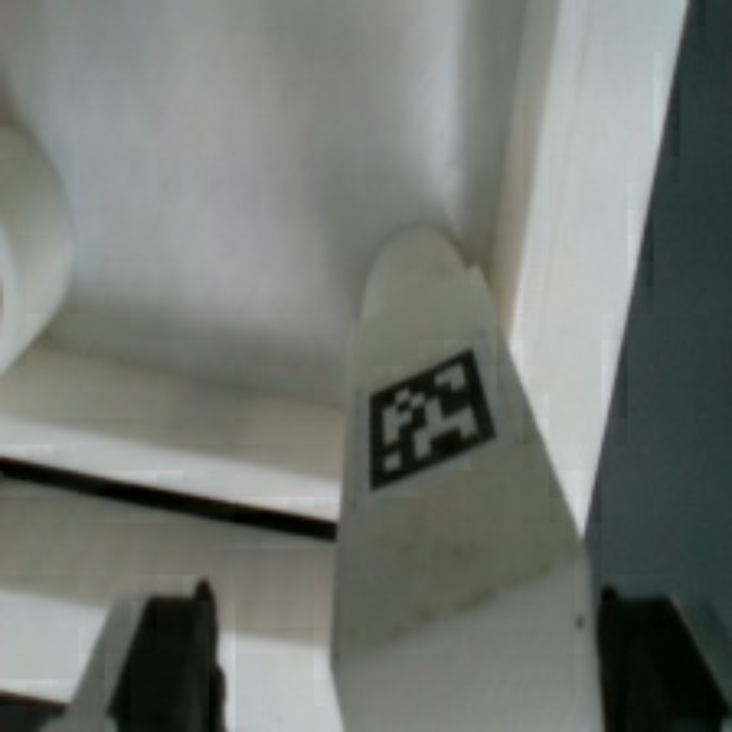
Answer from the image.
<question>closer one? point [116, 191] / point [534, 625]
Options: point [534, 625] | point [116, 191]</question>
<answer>point [534, 625]</answer>
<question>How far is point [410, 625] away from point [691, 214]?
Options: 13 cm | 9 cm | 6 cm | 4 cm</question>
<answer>13 cm</answer>
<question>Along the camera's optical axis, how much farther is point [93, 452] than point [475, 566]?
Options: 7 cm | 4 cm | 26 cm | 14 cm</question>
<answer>7 cm</answer>
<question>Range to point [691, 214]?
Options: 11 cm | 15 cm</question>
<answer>15 cm</answer>
